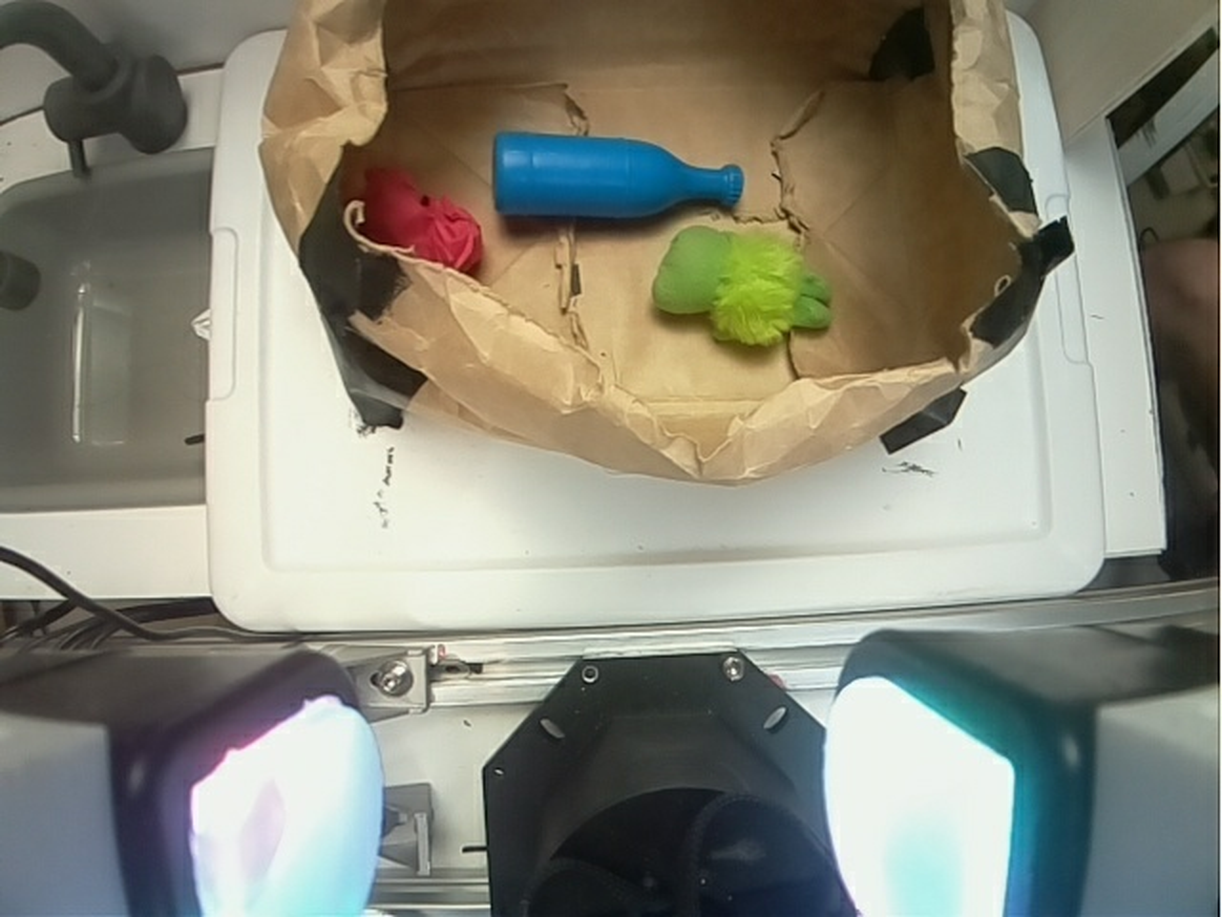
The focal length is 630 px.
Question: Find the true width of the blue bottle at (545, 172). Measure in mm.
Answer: Around 32 millimeters.

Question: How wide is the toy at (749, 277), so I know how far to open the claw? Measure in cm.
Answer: Around 4.5 centimeters.

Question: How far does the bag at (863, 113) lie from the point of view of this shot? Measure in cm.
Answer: Around 29.3 centimeters.

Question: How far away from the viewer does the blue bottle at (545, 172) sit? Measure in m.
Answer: Around 0.260 meters.

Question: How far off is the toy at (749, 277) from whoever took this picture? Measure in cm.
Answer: Around 25.6 centimeters.

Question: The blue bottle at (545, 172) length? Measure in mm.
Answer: Around 110 millimeters.

